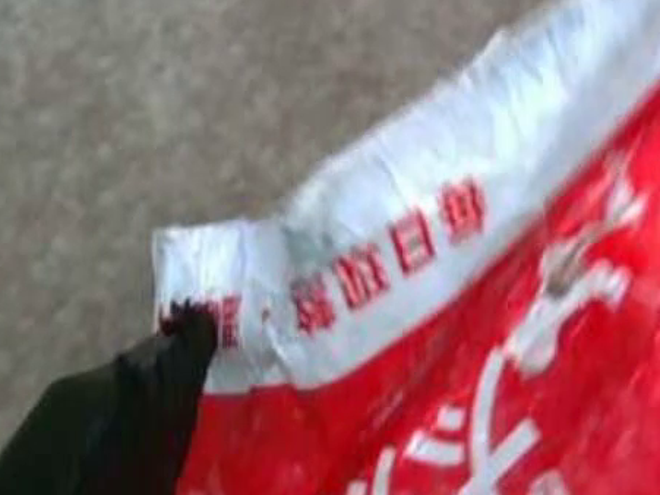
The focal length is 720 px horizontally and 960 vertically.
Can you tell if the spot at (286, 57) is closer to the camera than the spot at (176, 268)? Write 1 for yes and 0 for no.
0
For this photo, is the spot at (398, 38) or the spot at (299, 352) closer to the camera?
The spot at (299, 352)
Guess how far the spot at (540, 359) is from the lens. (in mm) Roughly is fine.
124mm
